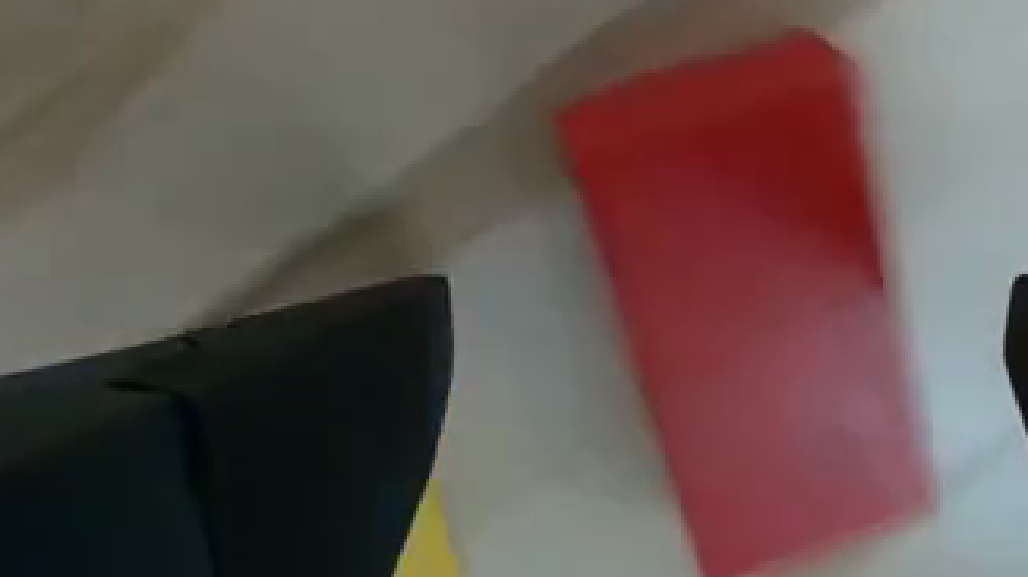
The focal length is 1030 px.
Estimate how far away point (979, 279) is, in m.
0.144
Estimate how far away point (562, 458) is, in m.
0.140
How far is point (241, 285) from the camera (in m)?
0.119
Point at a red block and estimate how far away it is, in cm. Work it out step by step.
Pixel: (755, 304)
Edge pixels: (624, 349), (883, 269)
Size in the image = √((883 - 624)² + (349 - 269)²) = 271 px
Physical size ≈ 3.1 cm
Distance = focal length × physical size / size in the image = 1030 × 3.1 / 271 = 11.8 cm
